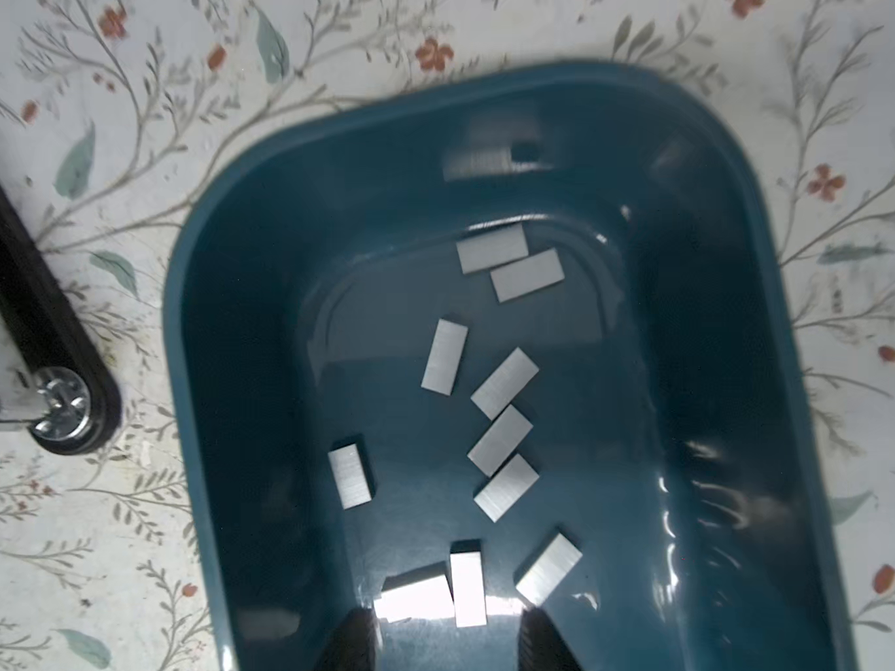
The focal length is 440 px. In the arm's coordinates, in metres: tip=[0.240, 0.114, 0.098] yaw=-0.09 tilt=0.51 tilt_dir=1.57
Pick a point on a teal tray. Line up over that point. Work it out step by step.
Teal tray: pixel (183, 306)
Going straight down, the gripper lands at: (453, 523)
Offset right in the picture ≈ -0.072 m
Offset up in the picture ≈ 0.072 m
Picture right, in the arm's axes = (cos(yaw), sin(yaw)) = (cos(-0.09), sin(-0.09)) = (0.996, -0.090)
Picture up, in the arm's axes = (-sin(yaw), cos(yaw)) = (0.090, 0.996)
Move = offset right × picture right + offset up × picture up = -0.072 × (0.996, -0.090) + 0.072 × (0.090, 0.996) = (-0.065, 0.078) m
Target = tip + move = (0.240, 0.114) + (-0.065, 0.078) = (0.175, 0.192) m
Length of the move = √((-0.065)² + 0.078²) = 0.102 m
Lined up already (within 0.02 m)? 0.102 ≥ 0.02, so no
